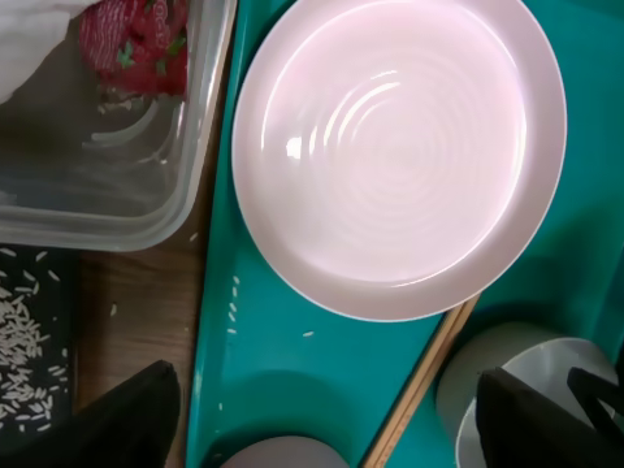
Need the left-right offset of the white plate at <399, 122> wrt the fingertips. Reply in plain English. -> With respect to the gripper tips, the lateral displacement of the white plate at <399, 122> is 3.7 cm right.
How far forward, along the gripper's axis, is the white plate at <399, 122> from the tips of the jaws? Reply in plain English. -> Along the tool axis, the white plate at <399, 122> sits beyond the tool tip by 16.2 cm.
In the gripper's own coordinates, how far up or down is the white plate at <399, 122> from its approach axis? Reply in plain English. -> The gripper's vertical error to the white plate at <399, 122>, expressed in its own frame, is 2.6 cm up.
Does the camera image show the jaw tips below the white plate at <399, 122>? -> Yes.
